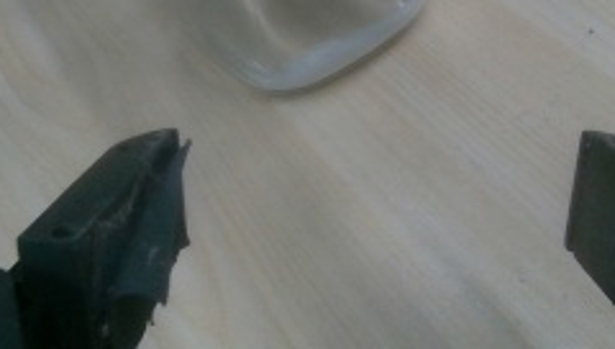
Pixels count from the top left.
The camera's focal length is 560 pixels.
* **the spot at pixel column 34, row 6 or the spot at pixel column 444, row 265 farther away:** the spot at pixel column 34, row 6
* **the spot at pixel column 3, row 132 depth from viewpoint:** 17.2 cm
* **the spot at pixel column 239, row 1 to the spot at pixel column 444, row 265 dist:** 11.3 cm
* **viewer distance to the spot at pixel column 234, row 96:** 17.0 cm
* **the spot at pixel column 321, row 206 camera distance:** 14.9 cm
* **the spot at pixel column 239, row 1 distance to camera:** 19.0 cm
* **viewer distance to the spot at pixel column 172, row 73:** 17.7 cm
